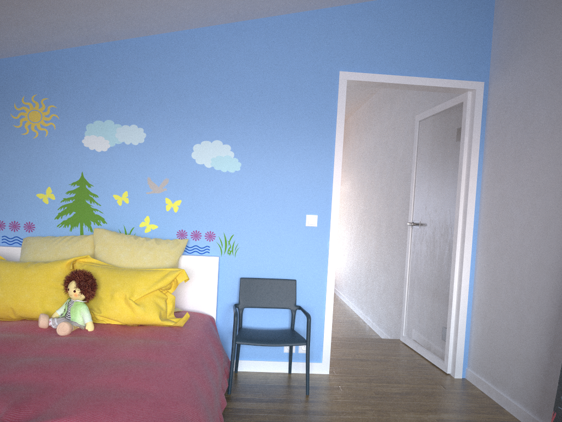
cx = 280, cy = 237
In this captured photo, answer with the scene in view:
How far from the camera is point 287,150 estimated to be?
3.38 meters

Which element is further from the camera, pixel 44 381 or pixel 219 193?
pixel 219 193

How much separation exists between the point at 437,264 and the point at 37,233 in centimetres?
296

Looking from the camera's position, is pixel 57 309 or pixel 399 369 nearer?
pixel 57 309

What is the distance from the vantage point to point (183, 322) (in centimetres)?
274

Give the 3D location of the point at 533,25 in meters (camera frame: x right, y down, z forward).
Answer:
(1.52, -1.27, 2.91)

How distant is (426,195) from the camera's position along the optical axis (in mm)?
4137

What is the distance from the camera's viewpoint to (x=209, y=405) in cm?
215

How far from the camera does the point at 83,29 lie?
9.85 feet

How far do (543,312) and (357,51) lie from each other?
2053 millimetres

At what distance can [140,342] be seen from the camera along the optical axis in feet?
7.72

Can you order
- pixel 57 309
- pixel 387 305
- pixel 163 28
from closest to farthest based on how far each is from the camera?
pixel 57 309, pixel 163 28, pixel 387 305

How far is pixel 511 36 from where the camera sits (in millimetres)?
3161

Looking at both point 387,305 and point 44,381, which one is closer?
point 44,381

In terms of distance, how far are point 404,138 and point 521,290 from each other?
278 cm

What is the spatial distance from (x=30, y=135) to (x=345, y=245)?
18.8 feet

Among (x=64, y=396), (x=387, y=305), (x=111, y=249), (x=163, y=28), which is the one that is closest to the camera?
(x=64, y=396)

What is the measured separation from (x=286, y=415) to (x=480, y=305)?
5.26ft

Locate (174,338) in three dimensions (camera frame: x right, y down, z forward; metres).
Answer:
(-0.55, 0.52, 2.52)

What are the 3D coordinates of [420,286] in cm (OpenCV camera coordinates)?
(120, 42, 416)

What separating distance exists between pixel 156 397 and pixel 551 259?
2152mm

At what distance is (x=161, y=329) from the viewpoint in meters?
2.61

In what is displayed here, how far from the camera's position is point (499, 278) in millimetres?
3164
